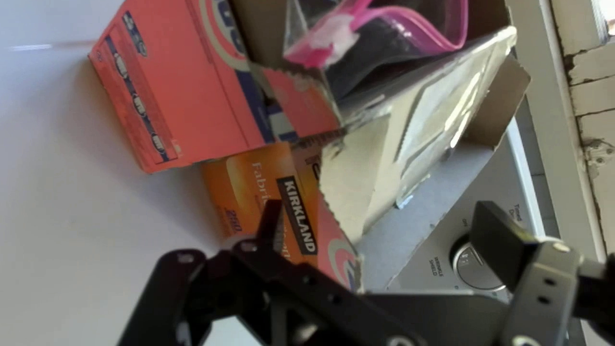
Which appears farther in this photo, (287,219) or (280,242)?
(287,219)

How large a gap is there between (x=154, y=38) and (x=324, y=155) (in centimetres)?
12.5

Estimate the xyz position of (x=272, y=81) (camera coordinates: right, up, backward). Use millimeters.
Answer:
(-15, 37, -141)

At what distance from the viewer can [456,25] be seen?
8.76 inches

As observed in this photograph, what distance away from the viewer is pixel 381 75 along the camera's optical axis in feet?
0.645

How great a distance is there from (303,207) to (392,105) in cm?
10.3

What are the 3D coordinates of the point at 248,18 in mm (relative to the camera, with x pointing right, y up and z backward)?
(-24, 60, -137)

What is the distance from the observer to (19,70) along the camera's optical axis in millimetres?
237

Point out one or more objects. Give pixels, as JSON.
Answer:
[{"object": "knob", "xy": [481, 267]}]

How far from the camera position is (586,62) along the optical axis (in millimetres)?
530

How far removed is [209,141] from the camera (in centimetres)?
20.0

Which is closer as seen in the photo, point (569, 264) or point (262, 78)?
point (569, 264)

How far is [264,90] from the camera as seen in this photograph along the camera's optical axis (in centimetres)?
14.9

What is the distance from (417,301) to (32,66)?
286 millimetres

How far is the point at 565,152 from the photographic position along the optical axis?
0.558m

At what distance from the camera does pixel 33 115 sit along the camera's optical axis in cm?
24.0

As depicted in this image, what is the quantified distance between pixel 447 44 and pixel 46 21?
26.9 centimetres

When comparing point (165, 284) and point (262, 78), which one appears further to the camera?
point (262, 78)
